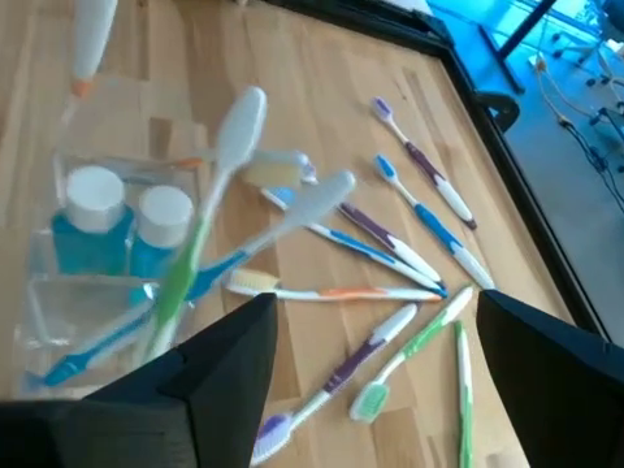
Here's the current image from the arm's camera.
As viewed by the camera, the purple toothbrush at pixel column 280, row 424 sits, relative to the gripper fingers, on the left.
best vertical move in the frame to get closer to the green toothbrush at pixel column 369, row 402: down
